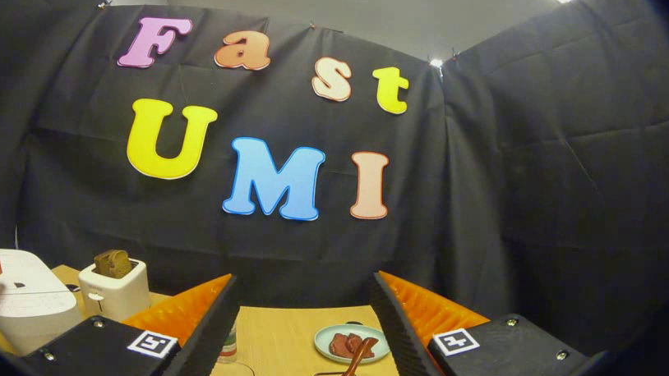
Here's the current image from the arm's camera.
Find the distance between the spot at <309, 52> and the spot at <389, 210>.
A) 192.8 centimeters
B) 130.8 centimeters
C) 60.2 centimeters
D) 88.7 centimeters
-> D
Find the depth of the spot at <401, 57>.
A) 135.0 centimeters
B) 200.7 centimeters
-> A
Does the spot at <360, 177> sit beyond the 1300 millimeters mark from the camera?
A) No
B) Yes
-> A
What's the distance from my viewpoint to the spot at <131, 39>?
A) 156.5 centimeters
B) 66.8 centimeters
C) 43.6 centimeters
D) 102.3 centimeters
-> B
